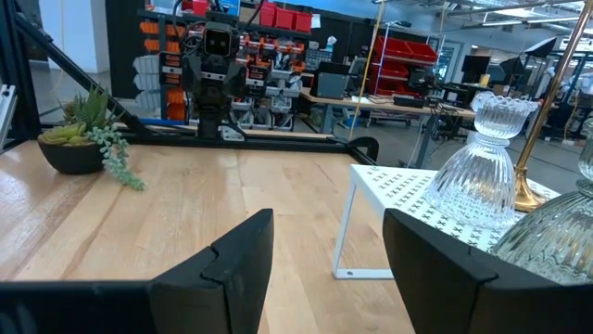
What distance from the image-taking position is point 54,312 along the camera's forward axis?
3.6 centimetres

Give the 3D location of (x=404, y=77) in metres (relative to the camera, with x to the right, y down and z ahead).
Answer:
(1.679, -1.436, 4.711)

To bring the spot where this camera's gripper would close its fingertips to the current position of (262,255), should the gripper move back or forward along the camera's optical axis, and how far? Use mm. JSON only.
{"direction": "back", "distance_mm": 22}

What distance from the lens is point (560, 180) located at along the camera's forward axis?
11.156ft

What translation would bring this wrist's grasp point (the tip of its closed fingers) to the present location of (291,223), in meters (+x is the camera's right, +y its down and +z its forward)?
(-0.020, 0.063, 0.344)

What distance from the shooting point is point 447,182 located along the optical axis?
0.242 meters

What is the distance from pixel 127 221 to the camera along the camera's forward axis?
1.319ft

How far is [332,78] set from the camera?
2.348 metres

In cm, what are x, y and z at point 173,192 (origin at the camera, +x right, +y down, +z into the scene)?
(-20.3, 3.9, 49.2)

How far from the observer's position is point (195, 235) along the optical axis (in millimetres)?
393

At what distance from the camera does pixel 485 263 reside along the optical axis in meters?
0.065

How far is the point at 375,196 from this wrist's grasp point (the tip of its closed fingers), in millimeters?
153

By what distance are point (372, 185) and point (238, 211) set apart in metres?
0.255

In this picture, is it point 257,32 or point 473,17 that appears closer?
point 257,32

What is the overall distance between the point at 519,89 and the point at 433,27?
1752 millimetres

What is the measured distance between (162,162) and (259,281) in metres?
0.580

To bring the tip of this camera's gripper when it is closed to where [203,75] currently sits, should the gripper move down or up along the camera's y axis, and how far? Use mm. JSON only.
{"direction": "up", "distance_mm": 181}

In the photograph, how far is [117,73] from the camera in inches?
147.38

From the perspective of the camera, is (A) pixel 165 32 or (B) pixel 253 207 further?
(A) pixel 165 32

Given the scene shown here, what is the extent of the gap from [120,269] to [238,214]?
6.80 inches

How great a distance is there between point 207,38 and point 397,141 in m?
4.267

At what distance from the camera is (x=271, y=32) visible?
2.194 m

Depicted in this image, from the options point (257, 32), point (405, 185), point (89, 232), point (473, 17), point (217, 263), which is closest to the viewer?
point (217, 263)

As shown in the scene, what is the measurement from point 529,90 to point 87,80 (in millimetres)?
6122

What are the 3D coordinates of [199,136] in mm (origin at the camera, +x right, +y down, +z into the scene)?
(-234, -76, 716)

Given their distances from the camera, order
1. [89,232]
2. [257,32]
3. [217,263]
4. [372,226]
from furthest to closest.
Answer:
[257,32], [372,226], [89,232], [217,263]

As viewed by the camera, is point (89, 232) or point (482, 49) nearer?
point (89, 232)
